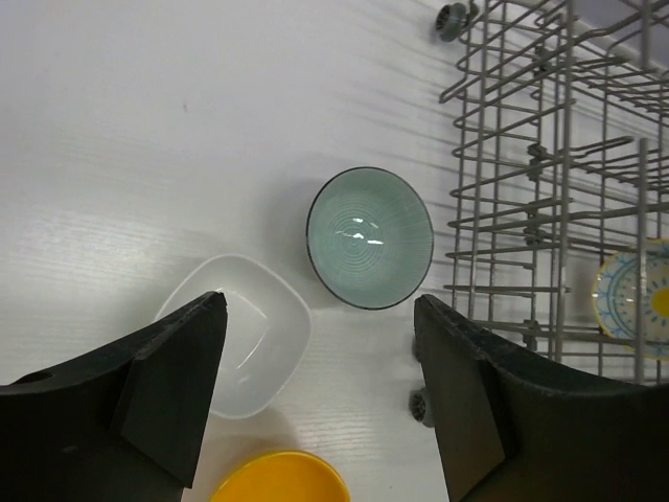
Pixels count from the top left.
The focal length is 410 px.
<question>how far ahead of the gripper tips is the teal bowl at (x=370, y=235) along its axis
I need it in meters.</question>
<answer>Approximately 0.160 meters.</answer>
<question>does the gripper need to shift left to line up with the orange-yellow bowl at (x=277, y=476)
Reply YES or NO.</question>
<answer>YES.</answer>
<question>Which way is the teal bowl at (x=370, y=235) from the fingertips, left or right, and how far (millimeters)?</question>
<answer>Right by 35 millimeters.</answer>
